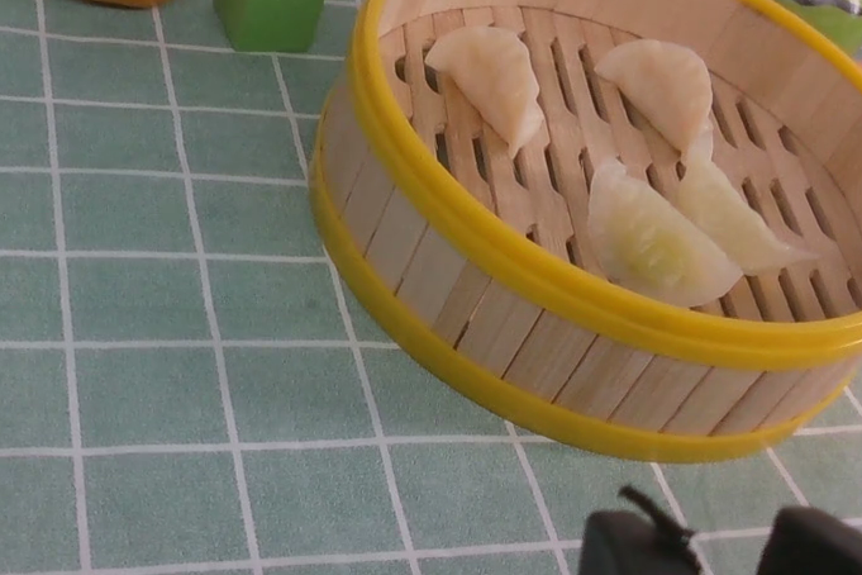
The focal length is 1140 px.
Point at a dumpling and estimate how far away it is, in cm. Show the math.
Location: (479, 55)
Endpoints: (454, 29), (541, 125)
Apparent size = sqrt((541 - 454)^2 + (125 - 29)^2) = 130 px
Actual size ≈ 5.1 cm
Depth = focal length * actual size / apparent size = 1140 * 5.1 / 130 = 44.7 cm
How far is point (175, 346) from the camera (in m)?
0.37
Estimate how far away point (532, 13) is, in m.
0.50
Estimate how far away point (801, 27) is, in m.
0.47
